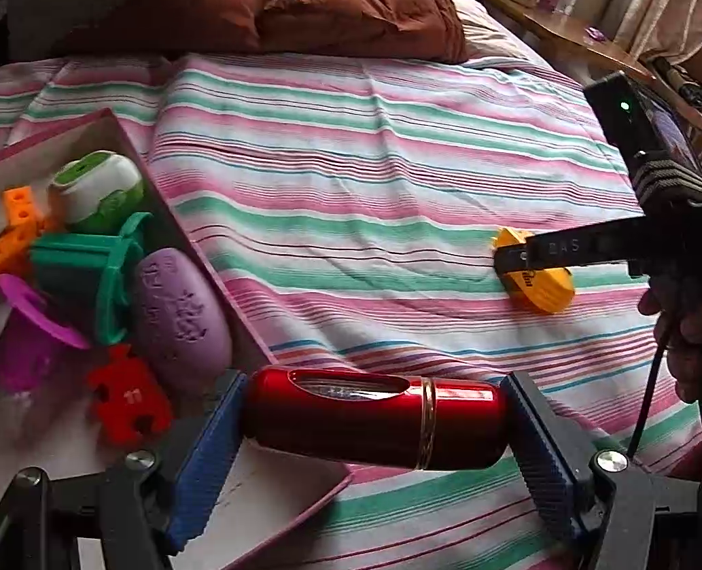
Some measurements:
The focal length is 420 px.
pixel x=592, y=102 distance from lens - 17.9 centimetres
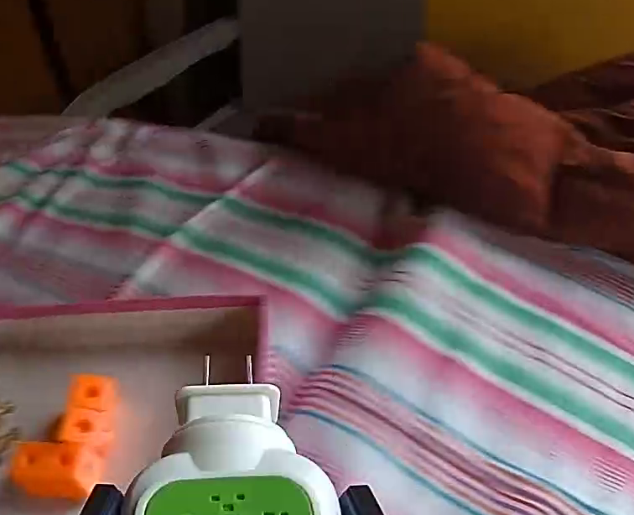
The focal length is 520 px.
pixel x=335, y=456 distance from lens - 21.1 centimetres
